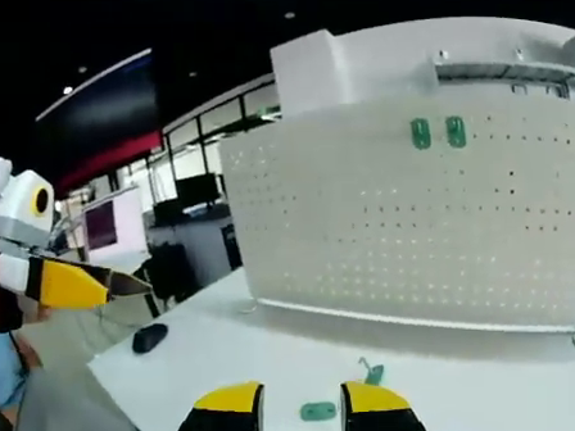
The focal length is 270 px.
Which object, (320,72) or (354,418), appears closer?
(354,418)

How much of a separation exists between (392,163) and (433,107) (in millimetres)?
108

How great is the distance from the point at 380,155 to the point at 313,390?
1.153ft

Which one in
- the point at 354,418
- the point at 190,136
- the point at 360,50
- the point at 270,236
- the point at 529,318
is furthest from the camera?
the point at 190,136

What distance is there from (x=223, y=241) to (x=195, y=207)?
867 mm

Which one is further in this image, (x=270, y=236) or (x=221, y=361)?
(x=270, y=236)

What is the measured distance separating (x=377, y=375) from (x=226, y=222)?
235.5 centimetres

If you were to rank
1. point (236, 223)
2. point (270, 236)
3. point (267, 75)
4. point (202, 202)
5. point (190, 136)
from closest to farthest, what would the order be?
1. point (270, 236)
2. point (236, 223)
3. point (202, 202)
4. point (267, 75)
5. point (190, 136)

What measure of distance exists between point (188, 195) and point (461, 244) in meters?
3.093

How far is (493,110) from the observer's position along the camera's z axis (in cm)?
27.5

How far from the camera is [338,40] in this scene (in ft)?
8.626

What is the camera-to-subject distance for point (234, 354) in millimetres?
425

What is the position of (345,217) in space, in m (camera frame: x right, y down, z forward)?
(0.096, 0.002, 0.441)

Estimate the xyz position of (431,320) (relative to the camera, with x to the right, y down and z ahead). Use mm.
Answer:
(246, 171, 391)

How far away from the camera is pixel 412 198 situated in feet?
1.223

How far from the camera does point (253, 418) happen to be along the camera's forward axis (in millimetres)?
68

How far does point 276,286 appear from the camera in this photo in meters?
0.567

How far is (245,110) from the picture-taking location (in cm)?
410.1

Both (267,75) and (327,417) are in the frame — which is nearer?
(327,417)

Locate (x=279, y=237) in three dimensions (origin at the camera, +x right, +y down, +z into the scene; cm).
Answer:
(-1.6, 4.4, 53.0)

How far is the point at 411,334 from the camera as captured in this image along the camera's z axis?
38.5 cm

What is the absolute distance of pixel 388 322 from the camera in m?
0.434

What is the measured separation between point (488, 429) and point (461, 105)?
41.1 centimetres
